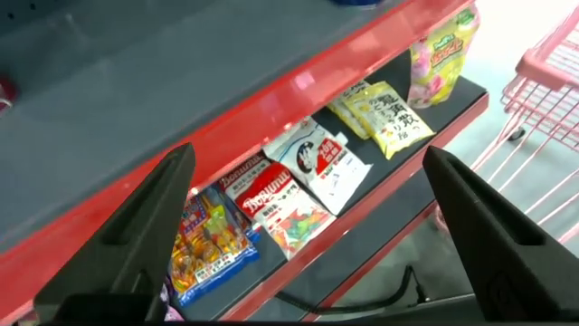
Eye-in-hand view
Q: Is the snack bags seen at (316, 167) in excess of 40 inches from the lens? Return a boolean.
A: False
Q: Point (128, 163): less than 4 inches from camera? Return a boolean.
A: False
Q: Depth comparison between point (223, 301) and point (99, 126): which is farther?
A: Point (223, 301).
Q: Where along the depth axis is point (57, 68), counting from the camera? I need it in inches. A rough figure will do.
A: 11 inches.
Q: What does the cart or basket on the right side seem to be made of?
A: Wire, possibly coated metal
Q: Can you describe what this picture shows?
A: Two black gripper fingers frame a dark shelf with red edges holding several colourful snack packets, with a pink wire cart or basket off to the right.
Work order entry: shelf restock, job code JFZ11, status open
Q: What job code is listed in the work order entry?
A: The job code listed is JFZ11.
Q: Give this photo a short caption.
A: Gripper facing a store shelf
